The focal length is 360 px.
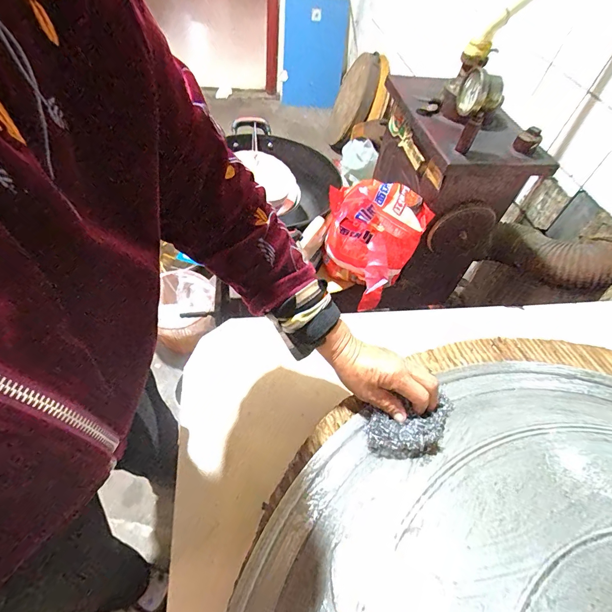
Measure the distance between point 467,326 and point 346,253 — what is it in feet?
0.88

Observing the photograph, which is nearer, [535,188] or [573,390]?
[573,390]

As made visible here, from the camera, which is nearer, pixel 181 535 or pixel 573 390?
pixel 181 535

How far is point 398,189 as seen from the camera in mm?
667

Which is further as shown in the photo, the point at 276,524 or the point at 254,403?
the point at 254,403

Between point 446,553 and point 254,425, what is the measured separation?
26.8 cm

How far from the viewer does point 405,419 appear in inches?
16.37

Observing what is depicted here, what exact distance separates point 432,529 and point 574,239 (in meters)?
0.92

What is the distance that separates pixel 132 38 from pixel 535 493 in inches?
18.30

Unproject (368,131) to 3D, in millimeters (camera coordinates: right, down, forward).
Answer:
(296, -823, 1701)

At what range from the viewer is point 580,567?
309 millimetres

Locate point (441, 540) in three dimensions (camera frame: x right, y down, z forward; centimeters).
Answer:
(12.0, 20.8, 31.9)

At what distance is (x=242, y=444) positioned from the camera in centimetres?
47.4

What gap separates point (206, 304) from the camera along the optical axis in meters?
1.18

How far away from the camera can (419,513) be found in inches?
13.23

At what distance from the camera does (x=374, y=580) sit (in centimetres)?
30.6

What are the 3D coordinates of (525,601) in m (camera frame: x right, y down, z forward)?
(0.178, 0.239, 0.292)

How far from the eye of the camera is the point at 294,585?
321 millimetres

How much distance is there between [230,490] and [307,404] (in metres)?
0.15

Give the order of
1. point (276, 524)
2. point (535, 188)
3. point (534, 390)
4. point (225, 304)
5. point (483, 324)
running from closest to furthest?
point (276, 524), point (534, 390), point (483, 324), point (225, 304), point (535, 188)

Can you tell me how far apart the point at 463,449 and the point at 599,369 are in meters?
0.30

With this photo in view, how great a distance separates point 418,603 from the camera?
0.961 ft

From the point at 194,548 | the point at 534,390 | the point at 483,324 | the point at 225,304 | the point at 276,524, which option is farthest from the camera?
the point at 225,304
